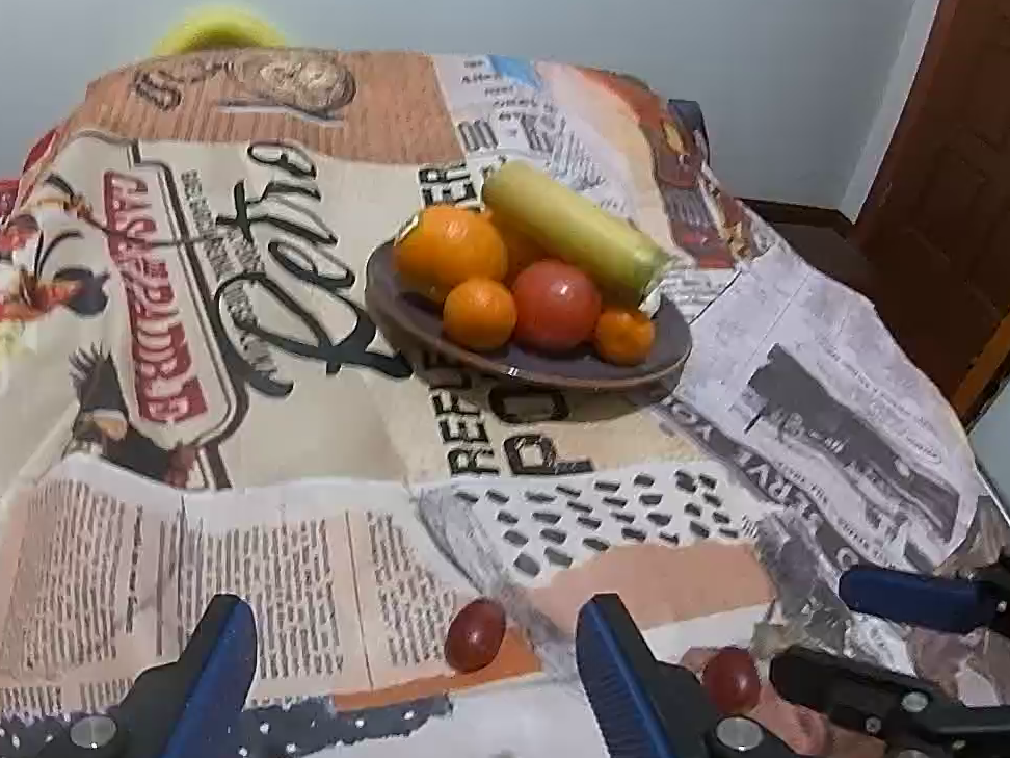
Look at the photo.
How wide is the tomato at (559, 305) from the gripper's point of view (mm)? Reply in plain English. Somewhere near 45 millimetres.
